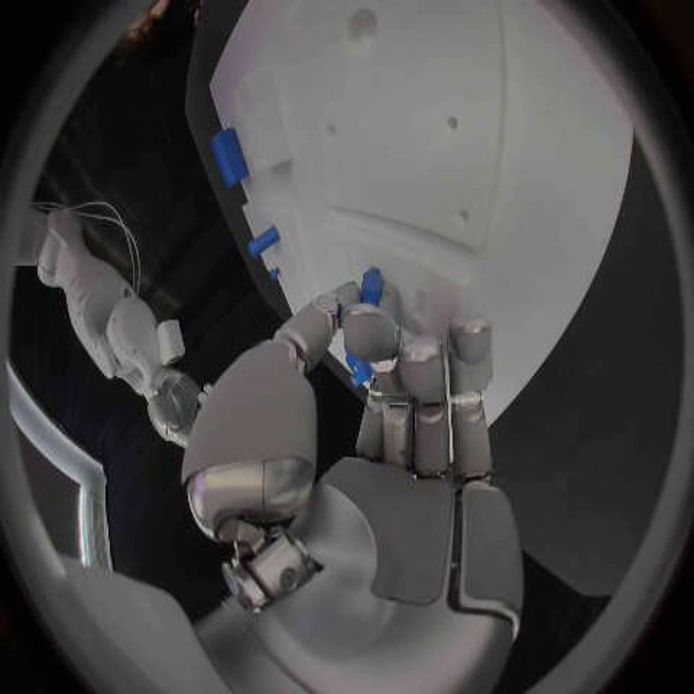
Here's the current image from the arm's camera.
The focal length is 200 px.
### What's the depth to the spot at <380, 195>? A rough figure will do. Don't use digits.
nine centimetres

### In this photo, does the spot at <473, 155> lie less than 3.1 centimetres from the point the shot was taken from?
no

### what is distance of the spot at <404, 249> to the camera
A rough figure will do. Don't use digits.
eleven centimetres

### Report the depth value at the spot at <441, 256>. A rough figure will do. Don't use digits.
nine centimetres

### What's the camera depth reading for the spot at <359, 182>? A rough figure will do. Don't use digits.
ten centimetres

